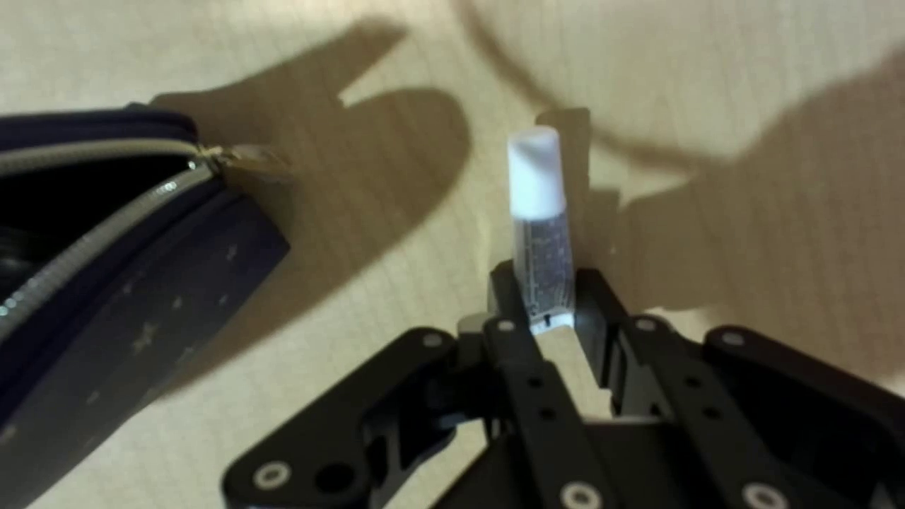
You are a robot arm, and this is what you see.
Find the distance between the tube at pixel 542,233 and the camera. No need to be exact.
15 cm.
